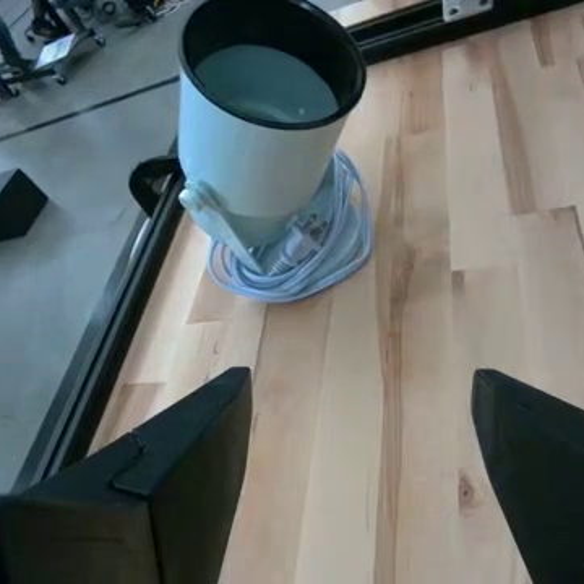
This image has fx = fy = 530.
[request] What's the left-right separation from the fingertips to the white cup located at (263, 120)? Roughly is fine.
[reply] Centering the tool tip on the white cup located at (263, 120) calls for a sideways translation of 4 centimetres to the left.
[request] Please tell me if, in the camera image, the end effector must shift up or down to be aimed at the white cup located at (263, 120).
[reply] In the gripper's camera frame, the direction toward the white cup located at (263, 120) is up.
[request] The white cup located at (263, 120) — how far ahead of the fingertips along the approach axis? Roughly is fine.
[reply] Measured along the approach axis, the fingertips are short of the white cup located at (263, 120) by 21 centimetres.
